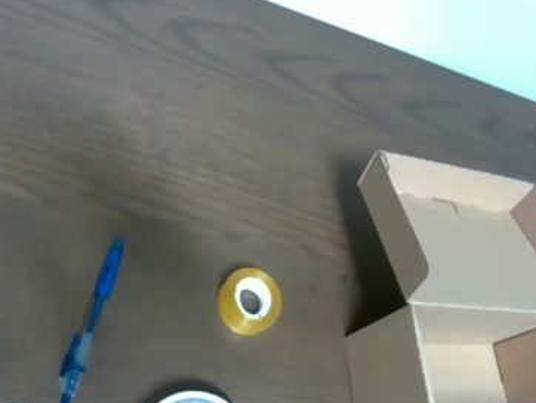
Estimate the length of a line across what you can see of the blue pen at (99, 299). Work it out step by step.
Real size ≈ 12.7 cm
Edges: (62, 394), (122, 244)
Size in the image = √((122 - 62)² + (394 - 244)²) = 162 px
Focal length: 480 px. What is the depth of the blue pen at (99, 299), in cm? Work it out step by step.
Distance from the camera = focal length · real size / size in the image = 480 · 12.7 / 162 = 37.6 cm
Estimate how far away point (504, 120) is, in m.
0.70
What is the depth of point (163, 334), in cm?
39.5
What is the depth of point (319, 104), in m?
0.57
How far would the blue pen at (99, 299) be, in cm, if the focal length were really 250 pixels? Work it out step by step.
Distance from the camera = focal length · real size / size in the image = 250 · 12.7 / 162 = 19.6 cm
